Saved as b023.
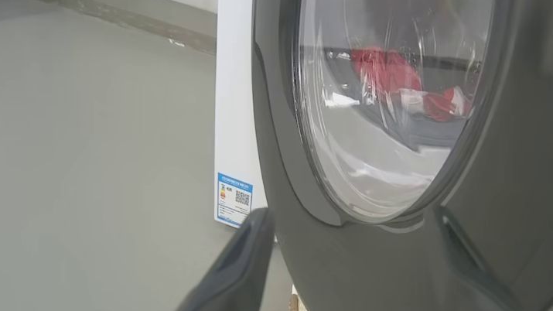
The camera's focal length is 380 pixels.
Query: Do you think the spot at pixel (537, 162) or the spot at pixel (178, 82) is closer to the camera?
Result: The spot at pixel (537, 162).
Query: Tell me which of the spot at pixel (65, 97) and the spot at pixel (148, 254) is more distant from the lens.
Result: The spot at pixel (65, 97).
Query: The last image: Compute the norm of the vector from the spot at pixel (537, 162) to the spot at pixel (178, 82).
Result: 43.4 inches.
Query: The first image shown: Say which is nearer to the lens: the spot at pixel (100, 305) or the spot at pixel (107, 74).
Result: The spot at pixel (100, 305).
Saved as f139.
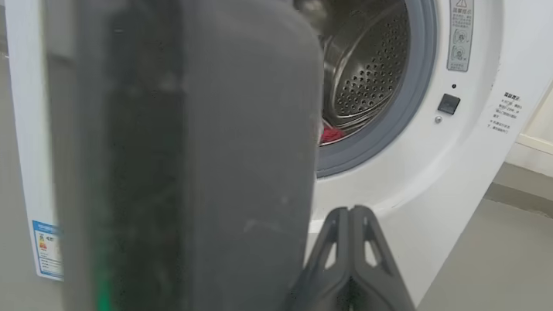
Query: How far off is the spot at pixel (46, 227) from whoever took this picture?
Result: 22.9 inches.
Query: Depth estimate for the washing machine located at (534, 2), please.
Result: 13.1 inches.
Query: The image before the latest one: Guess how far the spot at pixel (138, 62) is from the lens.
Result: 47.1 inches.
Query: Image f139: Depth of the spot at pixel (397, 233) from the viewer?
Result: 19.2 inches.
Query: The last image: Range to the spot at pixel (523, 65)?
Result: 14.2 inches.
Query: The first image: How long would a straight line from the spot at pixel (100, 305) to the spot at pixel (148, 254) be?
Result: 4.2 inches.
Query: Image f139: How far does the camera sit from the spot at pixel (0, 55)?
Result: 41.9 inches.
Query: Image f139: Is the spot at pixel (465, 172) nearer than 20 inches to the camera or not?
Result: Yes.
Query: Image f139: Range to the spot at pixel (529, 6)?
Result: 13.2 inches.
